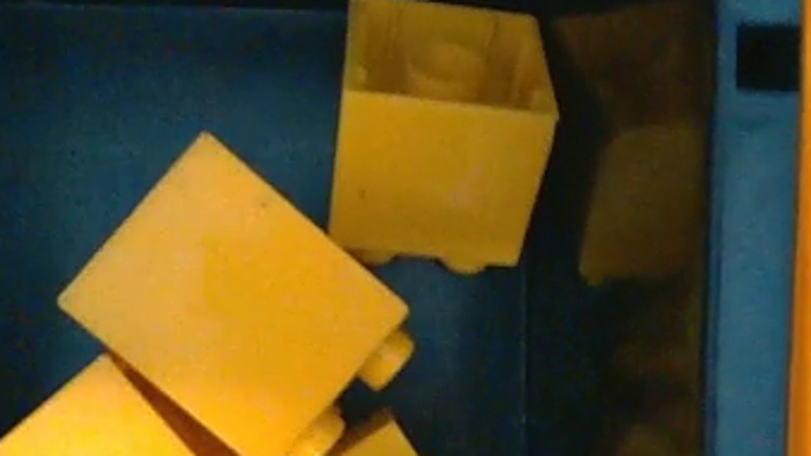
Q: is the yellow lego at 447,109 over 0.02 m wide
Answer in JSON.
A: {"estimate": true}
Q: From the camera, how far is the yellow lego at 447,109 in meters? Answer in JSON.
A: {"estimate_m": 0.136}
